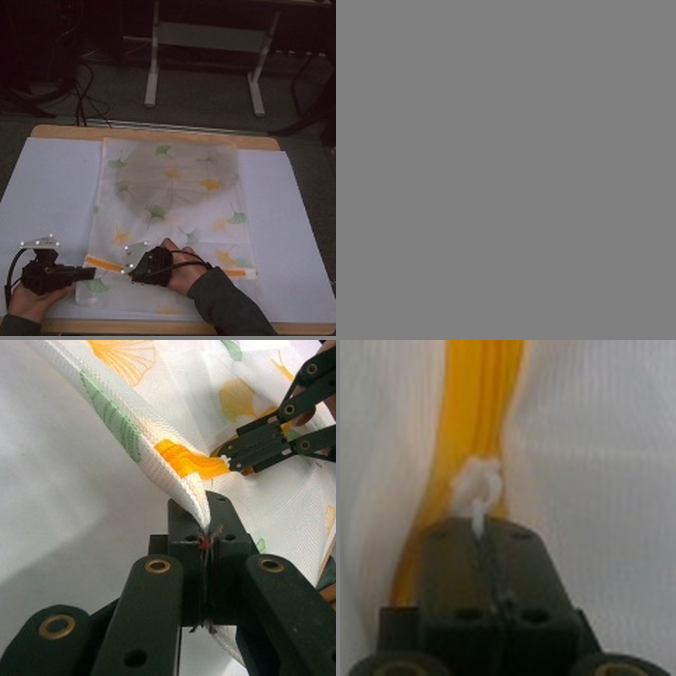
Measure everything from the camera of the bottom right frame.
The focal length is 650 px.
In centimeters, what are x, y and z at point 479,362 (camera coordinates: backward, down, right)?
(-11.2, -2.4, -0.5)

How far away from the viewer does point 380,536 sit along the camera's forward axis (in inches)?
4.14

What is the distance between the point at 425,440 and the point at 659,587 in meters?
0.05

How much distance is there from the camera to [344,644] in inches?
3.84

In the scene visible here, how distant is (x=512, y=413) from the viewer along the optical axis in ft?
0.38

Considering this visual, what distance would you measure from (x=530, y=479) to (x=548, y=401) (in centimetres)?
1.4

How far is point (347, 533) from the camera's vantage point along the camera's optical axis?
0.10 meters

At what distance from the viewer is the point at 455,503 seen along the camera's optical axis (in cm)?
10.8

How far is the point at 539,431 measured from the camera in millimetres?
116

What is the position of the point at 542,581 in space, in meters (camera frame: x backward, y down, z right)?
(-0.087, 0.010, 0.004)

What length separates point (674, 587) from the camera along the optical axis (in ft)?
0.44

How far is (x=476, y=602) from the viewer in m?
0.08

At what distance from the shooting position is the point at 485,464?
11.1 centimetres

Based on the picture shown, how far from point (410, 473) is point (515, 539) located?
0.075 ft

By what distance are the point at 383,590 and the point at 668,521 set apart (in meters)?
0.05

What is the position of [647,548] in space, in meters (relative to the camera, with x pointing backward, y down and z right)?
(-0.123, 0.008, 0.025)

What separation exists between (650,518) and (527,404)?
30mm
